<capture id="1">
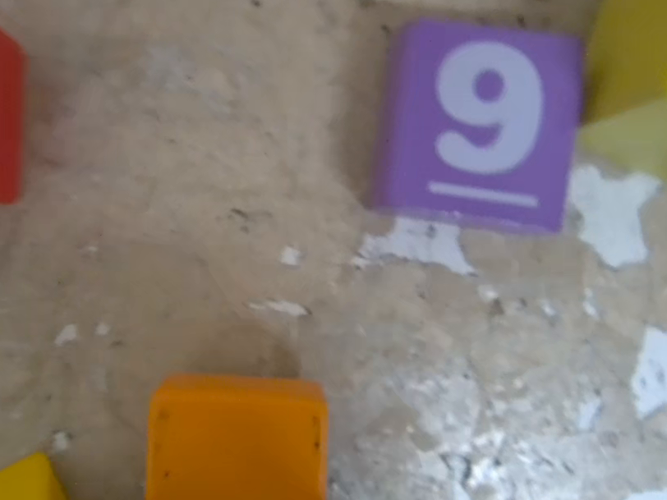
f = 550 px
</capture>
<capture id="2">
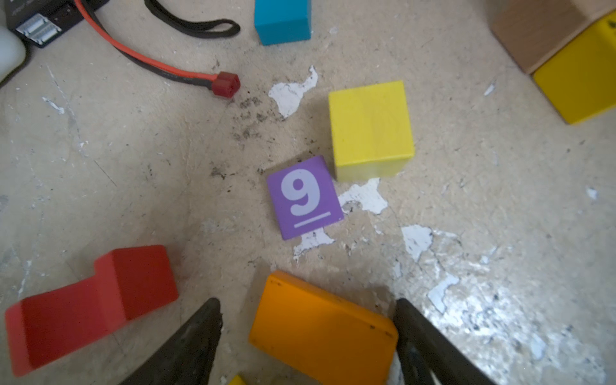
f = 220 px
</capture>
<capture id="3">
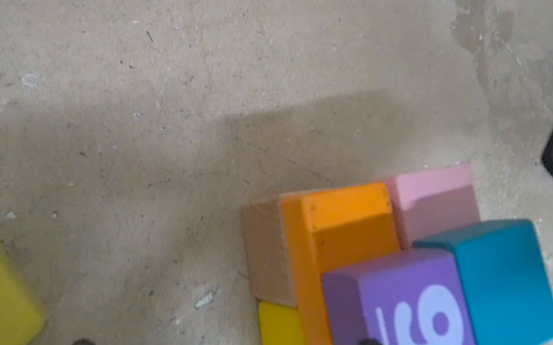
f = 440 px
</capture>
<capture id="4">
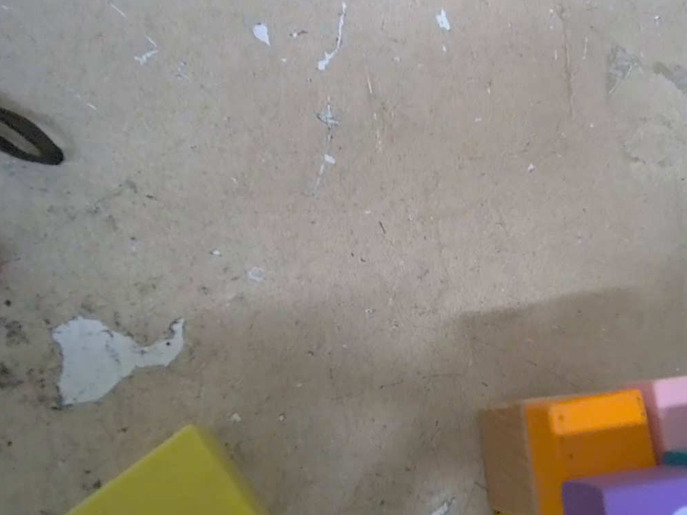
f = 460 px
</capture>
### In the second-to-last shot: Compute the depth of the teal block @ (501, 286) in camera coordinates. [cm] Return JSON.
{"estimate_cm": 12}

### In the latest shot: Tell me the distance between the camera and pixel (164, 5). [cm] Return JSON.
{"estimate_cm": 17}

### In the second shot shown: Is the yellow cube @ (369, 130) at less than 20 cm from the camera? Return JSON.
{"estimate": true}

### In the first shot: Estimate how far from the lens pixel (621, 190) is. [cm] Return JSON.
{"estimate_cm": 11}

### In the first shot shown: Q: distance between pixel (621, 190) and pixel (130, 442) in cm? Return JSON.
{"estimate_cm": 10}

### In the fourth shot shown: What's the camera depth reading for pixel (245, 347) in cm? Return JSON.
{"estimate_cm": 14}

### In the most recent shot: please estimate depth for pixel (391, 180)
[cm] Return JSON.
{"estimate_cm": 17}

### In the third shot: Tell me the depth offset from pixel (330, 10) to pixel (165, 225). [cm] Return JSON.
{"estimate_cm": -4}

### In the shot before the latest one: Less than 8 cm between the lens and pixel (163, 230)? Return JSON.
{"estimate": false}

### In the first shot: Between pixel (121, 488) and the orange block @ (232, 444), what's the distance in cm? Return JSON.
{"estimate_cm": 3}

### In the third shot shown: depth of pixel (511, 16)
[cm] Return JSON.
{"estimate_cm": 24}

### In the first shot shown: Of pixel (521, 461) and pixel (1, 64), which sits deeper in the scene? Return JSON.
{"estimate": "pixel (521, 461)"}

